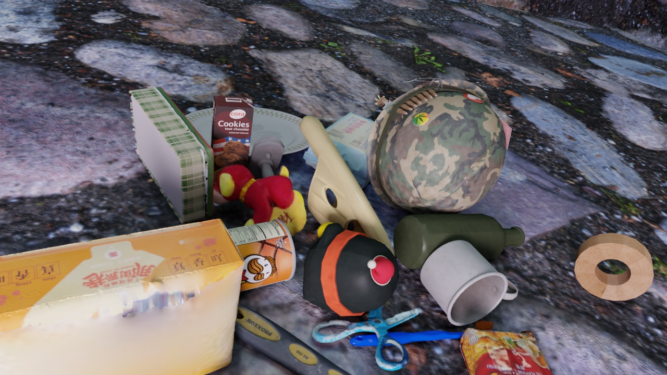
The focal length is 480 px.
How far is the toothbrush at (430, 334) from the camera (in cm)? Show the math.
Edge pixels: (351, 344), (491, 327)
True size across the view ≈ 16.3 cm
Apparent size = sqrt((491 - 351)^2 + (344 - 327)^2) = 141 px
Distance from the camera = focal length * true size / apparent size = 480 * 16.3 / 141 = 55.5 cm
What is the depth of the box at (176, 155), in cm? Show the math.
Edge pixels: (129, 90), (210, 215)
True size across the view ≈ 20.9 cm
Apparent size = sqrt((210 - 129)^2 + (215 - 90)^2) = 149 px
Distance from the camera = focal length * true size / apparent size = 480 * 20.9 / 149 = 67.3 cm
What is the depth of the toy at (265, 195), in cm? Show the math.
Edge pixels: (214, 199), (303, 199)
True size across the view ≈ 12.0 cm
Apparent size = 303 - 214 = 89 px
Distance from the camera = focal length * true size / apparent size = 480 * 12.0 / 89 = 64.7 cm
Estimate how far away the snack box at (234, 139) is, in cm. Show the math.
Edge pixels: (219, 96), (214, 182)
True size across the view ≈ 12.4 cm
Apparent size = sqrt((219 - 214)^2 + (182 - 96)^2) = 86 px
Distance from the camera = focal length * true size / apparent size = 480 * 12.4 / 86 = 69.2 cm
